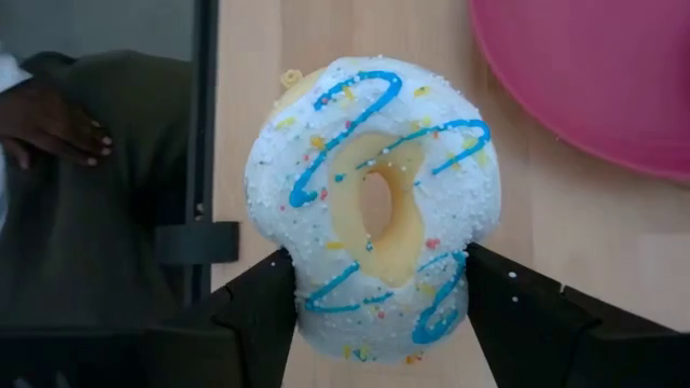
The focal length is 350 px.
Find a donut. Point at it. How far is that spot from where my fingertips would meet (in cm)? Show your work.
Where the fingertips would meet: pixel (380, 255), depth ~ 10.9 cm
Donut: pixel (372, 116), depth ~ 8.5 cm
Forward = object depth - fingertip depth = 8.5 - 10.9 = -2.4 cm
Right of the fingertips ~ -0.4 cm
Down from the fingertips ~ -3.8 cm
Straight-line distance = sqrt(forward**2 + right**2 + down**2) = sqrt((-2.4)**2 + (-0.4)**2 + (-3.8)**2) = 4.5 cm
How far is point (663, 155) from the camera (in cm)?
14.5
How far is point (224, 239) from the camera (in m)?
0.210
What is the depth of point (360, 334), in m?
0.089
